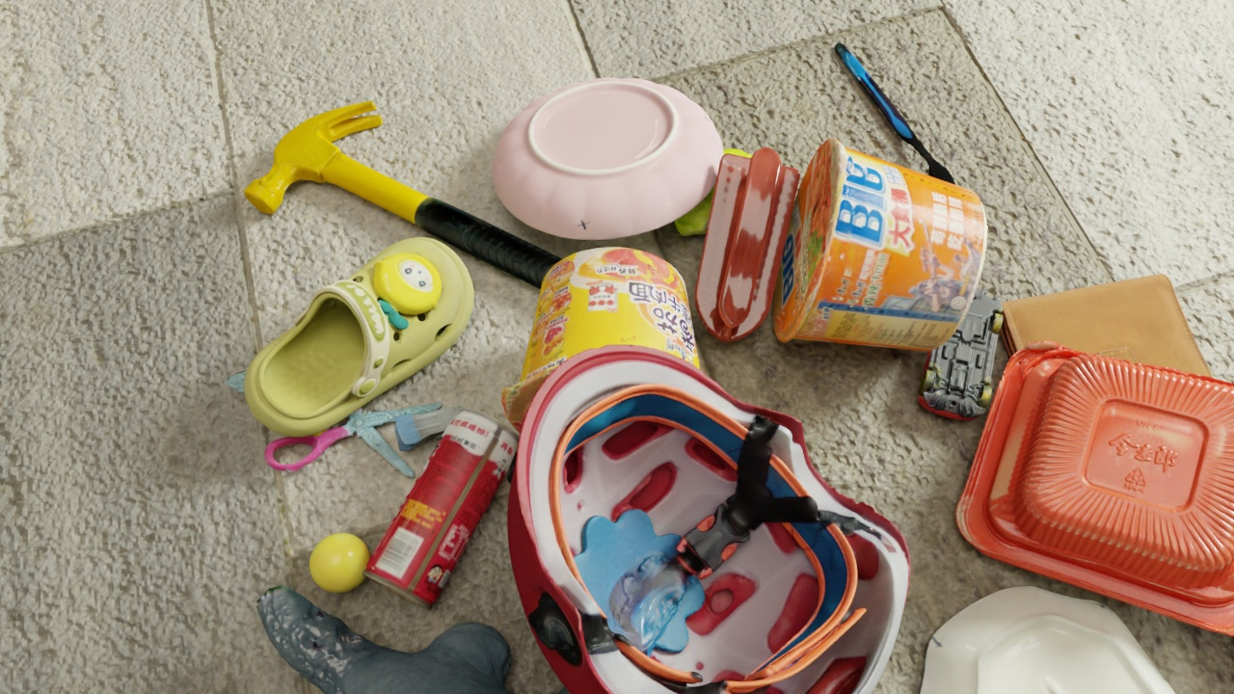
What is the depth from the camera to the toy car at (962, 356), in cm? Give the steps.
Opposite edges: (981, 290), (949, 418)
Physical size across the line of sight ~ 9.9 cm
Apparent size = sqrt((981 - 949)**2 + (418 - 290)**2) = 132 px
Focal length ~ 880 px
Distance from the camera = focal length * physical size / apparent size = 880 * 9.9 / 132 = 66.0 cm
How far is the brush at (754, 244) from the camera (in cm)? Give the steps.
Opposite edges: (765, 147), (726, 342)
Physical size across the line of sight ~ 15.1 cm
Apparent size = sqrt((765 - 726)**2 + (342 - 147)**2) = 199 px
Distance from the camera = focal length * physical size / apparent size = 880 * 15.1 / 199 = 66.8 cm
